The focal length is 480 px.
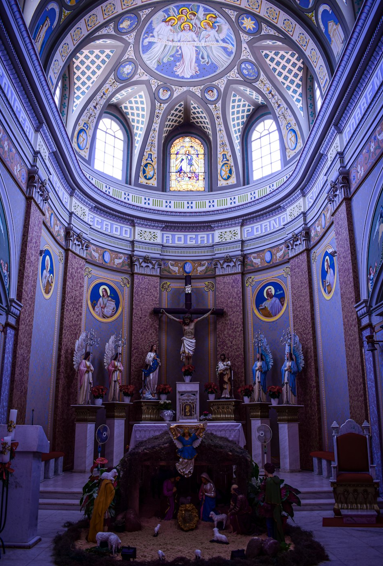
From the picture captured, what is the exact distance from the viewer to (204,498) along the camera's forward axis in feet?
24.9

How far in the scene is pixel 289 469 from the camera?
13.7m

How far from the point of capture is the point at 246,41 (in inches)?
661

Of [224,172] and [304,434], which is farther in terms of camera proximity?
[224,172]

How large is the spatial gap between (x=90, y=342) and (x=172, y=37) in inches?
443

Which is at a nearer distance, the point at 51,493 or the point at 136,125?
the point at 51,493

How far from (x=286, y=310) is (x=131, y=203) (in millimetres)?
7532

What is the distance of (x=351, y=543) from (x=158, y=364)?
1106 cm

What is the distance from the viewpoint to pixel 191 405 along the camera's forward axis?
602 inches

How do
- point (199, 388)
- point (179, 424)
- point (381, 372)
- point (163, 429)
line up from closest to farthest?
point (179, 424) → point (381, 372) → point (163, 429) → point (199, 388)

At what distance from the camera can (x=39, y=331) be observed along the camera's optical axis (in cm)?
1327

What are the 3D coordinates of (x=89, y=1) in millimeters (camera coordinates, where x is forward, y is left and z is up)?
(13966, 2978, 8213)

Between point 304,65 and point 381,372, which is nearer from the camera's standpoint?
point 381,372

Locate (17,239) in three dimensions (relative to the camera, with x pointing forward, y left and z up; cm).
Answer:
(1142, 416, 103)

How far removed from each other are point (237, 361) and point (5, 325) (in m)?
9.31

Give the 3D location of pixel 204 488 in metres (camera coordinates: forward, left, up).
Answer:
(7.57, -0.20, -3.26)

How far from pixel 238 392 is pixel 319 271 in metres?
5.22

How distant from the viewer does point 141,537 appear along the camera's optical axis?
678 cm

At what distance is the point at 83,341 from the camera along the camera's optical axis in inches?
609

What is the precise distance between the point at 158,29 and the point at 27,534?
16.2 metres

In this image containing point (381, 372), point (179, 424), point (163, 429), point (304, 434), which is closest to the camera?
point (179, 424)

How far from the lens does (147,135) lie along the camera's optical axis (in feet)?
65.9

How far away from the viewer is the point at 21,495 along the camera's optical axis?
6.16 metres
